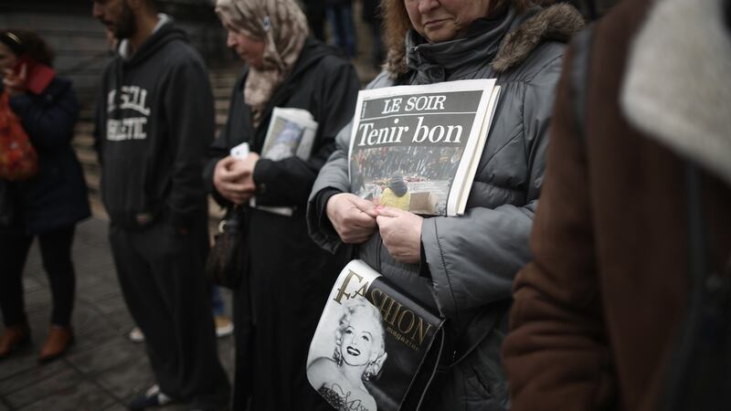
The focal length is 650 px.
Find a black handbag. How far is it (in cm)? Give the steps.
Pixel: (227, 250)
Opposite edges: (222, 286), (234, 206)
Span in pixels = √((234 − 222)² + (286 − 206)²) = 81 px
Real span ≈ 21.2 cm
Depth = focal length × real span ÷ span in pixels = 650 × 21.2 ÷ 81 = 170.1 cm
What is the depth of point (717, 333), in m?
0.65
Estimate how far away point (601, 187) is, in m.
0.70
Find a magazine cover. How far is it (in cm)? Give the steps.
Pixel: (421, 144)
Opposite edges: (354, 192), (498, 89)
Span in pixels = √((498 − 354)² + (192 − 89)²) = 177 px
Real span ≈ 30.2 cm
Depth = focal length × real span ÷ span in pixels = 650 × 30.2 ÷ 177 = 110.9 cm
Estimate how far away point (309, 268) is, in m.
1.64
